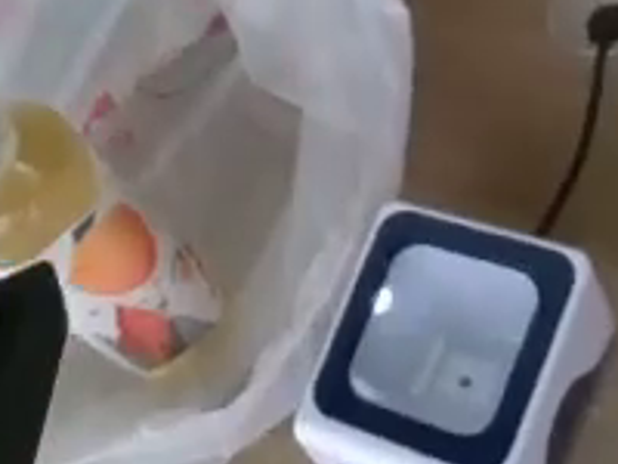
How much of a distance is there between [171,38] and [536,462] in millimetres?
289

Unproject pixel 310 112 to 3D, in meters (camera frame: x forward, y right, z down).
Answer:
(0.503, 0.002, -0.057)

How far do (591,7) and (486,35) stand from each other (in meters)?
0.054

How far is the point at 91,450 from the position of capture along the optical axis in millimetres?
401

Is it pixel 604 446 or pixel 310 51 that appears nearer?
pixel 604 446

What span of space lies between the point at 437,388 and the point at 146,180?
0.772ft

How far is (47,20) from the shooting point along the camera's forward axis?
1.505ft

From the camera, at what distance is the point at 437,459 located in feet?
1.184

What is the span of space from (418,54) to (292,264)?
0.460ft

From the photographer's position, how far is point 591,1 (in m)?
0.508

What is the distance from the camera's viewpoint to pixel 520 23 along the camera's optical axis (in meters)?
0.520

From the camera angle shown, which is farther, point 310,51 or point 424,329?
point 310,51

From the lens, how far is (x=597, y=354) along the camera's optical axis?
401 mm

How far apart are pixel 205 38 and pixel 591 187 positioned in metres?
0.217

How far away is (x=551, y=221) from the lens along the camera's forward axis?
450 mm

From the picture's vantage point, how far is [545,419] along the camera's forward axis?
1.197ft

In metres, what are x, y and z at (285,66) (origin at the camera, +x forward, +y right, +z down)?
(0.519, -0.010, -0.082)

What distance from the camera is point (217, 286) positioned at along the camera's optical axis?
0.495 metres

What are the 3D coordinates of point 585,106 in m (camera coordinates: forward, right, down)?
(0.480, 0.133, -0.059)

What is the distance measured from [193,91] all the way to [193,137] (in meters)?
0.025
